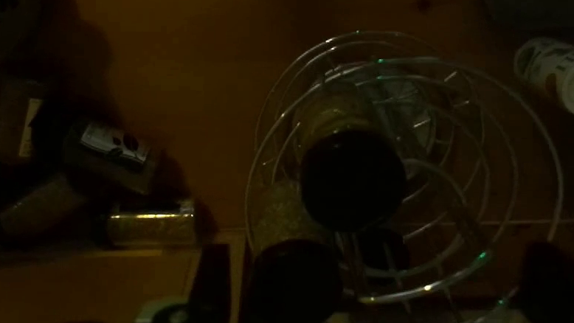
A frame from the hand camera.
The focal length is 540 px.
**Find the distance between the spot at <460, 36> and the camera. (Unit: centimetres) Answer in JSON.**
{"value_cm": 44.4}

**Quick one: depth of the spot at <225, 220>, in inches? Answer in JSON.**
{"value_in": 19.9}

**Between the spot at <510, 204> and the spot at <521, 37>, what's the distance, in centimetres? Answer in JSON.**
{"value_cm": 14.5}

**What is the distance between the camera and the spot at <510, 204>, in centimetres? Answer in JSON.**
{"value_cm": 48.8}

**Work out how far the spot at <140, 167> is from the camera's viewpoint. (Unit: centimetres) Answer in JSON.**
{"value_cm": 44.2}

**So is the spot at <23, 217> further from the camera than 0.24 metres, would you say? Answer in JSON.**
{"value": true}

